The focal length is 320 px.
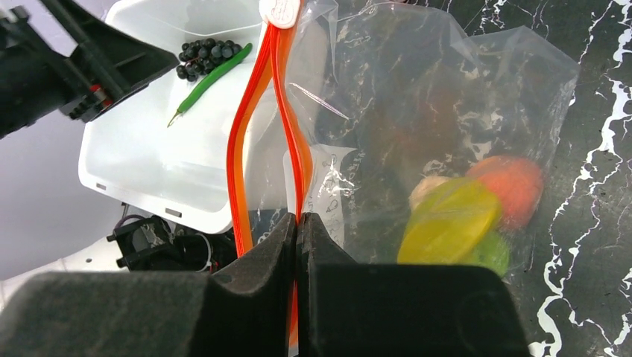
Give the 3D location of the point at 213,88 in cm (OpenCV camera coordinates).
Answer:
(-19.0, -17.3, 59.5)

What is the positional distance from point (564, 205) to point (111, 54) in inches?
16.77

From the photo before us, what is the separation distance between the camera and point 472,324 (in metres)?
0.031

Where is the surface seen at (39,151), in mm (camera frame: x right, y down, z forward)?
(-507, -56, 586)

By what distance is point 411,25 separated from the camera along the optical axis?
0.377 metres

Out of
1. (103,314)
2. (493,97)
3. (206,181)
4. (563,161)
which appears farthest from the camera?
(206,181)

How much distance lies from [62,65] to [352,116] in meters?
0.287

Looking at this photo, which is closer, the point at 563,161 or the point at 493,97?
the point at 563,161

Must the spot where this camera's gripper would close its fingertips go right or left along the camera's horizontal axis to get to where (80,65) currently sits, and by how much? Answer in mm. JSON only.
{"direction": "left", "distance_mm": 193}

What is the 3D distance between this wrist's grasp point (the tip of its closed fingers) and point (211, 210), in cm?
24.4

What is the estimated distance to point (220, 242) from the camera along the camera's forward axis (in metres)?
0.539

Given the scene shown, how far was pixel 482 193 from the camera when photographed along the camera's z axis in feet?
1.045

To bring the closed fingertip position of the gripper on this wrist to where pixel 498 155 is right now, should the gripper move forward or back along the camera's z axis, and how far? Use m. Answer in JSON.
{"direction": "forward", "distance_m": 0.172}

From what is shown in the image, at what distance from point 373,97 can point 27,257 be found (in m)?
0.732

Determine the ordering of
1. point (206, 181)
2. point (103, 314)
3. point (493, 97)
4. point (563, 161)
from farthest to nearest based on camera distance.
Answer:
1. point (206, 181)
2. point (493, 97)
3. point (563, 161)
4. point (103, 314)

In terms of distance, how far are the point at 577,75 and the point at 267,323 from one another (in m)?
0.363

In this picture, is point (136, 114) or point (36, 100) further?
point (136, 114)

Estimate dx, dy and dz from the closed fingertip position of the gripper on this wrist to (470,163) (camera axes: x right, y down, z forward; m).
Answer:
(0.169, -0.036, 0.186)

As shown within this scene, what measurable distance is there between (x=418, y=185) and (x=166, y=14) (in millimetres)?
485

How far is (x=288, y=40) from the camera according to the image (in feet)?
0.436

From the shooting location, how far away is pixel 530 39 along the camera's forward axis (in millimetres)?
319

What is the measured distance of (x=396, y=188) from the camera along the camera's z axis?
1.215 feet

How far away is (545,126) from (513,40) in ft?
0.318

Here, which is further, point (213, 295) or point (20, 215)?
point (20, 215)

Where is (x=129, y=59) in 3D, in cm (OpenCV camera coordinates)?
(-16.9, -11.0, 28.8)

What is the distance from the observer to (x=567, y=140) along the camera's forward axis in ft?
0.967

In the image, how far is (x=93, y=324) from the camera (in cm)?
3.2
